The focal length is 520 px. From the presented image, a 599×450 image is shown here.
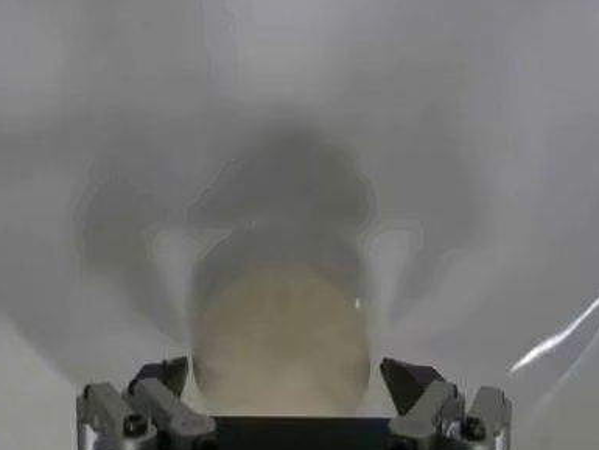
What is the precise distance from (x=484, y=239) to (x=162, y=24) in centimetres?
18.3

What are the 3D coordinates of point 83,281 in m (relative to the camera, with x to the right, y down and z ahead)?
(-0.101, 0.026, 0.231)

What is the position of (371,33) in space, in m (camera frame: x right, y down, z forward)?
(0.033, -0.089, 0.248)

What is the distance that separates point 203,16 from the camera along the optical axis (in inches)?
9.26

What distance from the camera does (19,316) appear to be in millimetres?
226

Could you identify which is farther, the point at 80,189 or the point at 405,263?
the point at 405,263

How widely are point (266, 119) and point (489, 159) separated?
110 millimetres

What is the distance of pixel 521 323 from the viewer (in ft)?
0.873

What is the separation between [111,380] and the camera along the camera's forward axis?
0.775ft

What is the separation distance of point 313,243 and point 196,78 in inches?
3.70

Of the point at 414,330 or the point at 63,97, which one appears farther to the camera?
the point at 414,330

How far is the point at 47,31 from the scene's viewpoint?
0.217 m

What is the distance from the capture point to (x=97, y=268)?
0.233m

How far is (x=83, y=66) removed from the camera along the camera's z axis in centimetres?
22.4

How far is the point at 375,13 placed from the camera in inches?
9.75

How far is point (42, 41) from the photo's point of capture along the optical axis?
216 mm

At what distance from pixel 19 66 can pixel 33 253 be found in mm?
81

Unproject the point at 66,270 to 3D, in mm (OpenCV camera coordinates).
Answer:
(-108, 21, 229)

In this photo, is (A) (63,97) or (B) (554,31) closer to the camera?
(A) (63,97)

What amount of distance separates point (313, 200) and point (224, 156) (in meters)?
0.047

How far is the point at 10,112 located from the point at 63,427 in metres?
0.149
